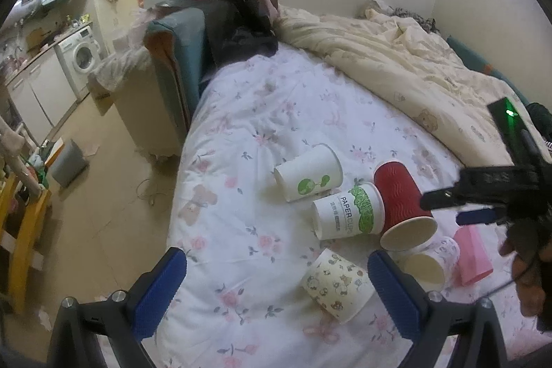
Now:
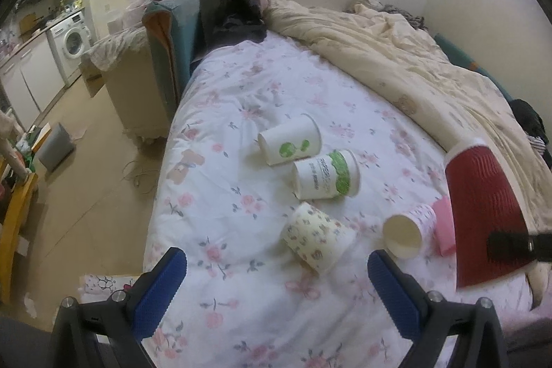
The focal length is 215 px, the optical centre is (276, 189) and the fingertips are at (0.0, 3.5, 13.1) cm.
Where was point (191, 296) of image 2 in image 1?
[208, 341]
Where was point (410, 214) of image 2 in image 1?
[435, 253]
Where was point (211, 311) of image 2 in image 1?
[229, 356]
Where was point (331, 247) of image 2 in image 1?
[352, 298]
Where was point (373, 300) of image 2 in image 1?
[391, 338]
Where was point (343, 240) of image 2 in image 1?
[364, 290]
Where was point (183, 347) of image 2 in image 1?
out of view
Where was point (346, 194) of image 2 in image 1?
[369, 232]
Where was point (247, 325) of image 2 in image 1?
out of view
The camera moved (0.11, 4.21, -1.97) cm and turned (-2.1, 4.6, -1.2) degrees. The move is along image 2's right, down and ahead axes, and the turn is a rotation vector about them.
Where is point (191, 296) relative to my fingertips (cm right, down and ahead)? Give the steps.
Match in image 1: (208, 341)
Lens distortion: too large to triangulate
Depth by eye ≈ 20.4 cm
Right of the camera ≈ -9.5 cm
Down from the camera ≈ 11.9 cm
Offset = (right, down, depth) − fingertips = (-9.5, 11.9, 20.4) − (0.0, 3.5, 13.1) = (-9.5, 8.4, 7.3) cm
Between the fingers? no
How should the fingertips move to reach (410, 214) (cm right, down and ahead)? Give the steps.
Match in image 1: (435, 253)
Lens distortion: too large to triangulate
Depth by eye ≈ 24.8 cm
Right of the camera ≈ 18.2 cm
Down from the camera ≈ 3.4 cm
Offset = (right, down, depth) − fingertips = (18.2, 3.4, 24.8) − (0.0, 3.5, 13.1) = (18.2, -0.1, 11.7) cm
Between the fingers? no
